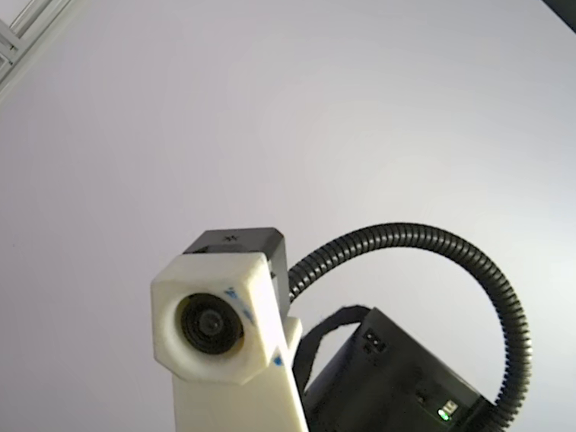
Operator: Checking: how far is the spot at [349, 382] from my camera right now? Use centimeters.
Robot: 22.4
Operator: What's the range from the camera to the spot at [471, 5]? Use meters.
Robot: 0.772
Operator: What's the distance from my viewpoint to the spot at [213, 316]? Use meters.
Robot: 0.138
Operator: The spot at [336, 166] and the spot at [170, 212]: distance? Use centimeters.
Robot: 23.6
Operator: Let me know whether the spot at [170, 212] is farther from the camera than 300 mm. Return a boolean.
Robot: True
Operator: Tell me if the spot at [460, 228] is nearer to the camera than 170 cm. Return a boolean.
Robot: True
